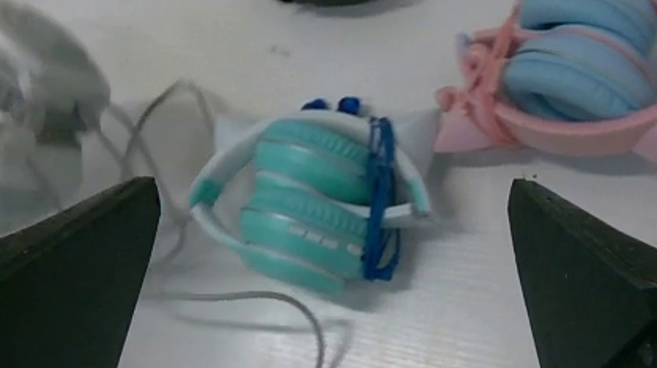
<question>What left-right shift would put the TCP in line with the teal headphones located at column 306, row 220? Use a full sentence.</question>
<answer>The TCP must translate sideways to align with the teal headphones located at column 306, row 220, by 2.3 cm to the left.</answer>
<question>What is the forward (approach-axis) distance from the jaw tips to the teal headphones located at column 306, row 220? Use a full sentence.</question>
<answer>To be level with the teal headphones located at column 306, row 220, the gripper must still advance 10.7 cm.</answer>
